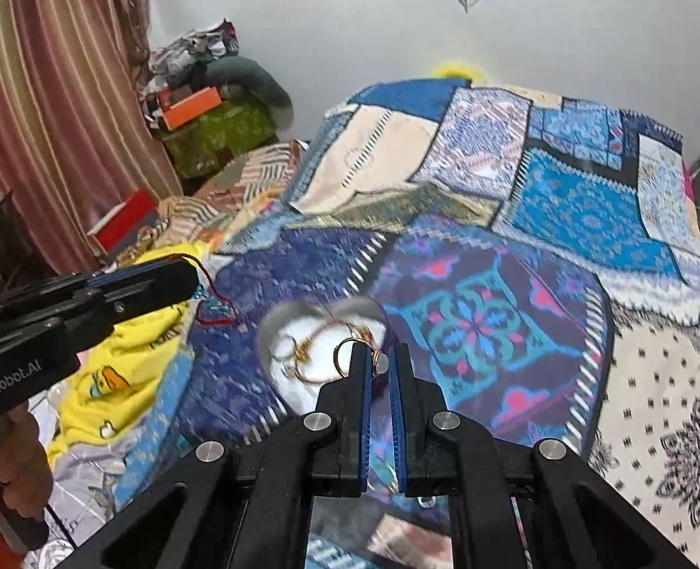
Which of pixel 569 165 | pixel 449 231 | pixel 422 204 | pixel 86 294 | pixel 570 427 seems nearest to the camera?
pixel 86 294

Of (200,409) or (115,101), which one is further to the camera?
(115,101)

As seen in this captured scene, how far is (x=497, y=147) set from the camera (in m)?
0.522

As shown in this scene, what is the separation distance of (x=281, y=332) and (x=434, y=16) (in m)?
1.350

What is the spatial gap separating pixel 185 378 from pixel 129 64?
211.7 cm

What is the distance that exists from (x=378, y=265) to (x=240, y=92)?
154.2cm

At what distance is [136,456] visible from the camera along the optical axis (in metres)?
0.291

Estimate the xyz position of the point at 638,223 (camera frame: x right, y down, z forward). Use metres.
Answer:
(0.440, -0.090, 0.381)

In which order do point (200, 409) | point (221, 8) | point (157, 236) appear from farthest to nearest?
point (221, 8) > point (157, 236) > point (200, 409)

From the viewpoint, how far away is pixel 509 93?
57.2 centimetres

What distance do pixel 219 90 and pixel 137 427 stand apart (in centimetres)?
146.4

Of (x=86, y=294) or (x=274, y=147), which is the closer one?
(x=86, y=294)

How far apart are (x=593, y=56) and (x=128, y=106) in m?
2.195

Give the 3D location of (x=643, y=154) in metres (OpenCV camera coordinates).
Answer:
(0.527, -0.231, 0.414)

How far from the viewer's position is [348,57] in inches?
50.69

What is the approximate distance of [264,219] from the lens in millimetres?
486

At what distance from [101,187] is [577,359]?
2033 mm

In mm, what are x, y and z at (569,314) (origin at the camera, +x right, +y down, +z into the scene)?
(165, 24, 221)

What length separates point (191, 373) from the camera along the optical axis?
30.1 centimetres

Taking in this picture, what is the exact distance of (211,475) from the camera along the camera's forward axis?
61mm

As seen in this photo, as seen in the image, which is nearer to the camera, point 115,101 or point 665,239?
point 665,239

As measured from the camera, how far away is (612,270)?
0.989 feet

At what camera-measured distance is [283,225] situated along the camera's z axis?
1.380 ft
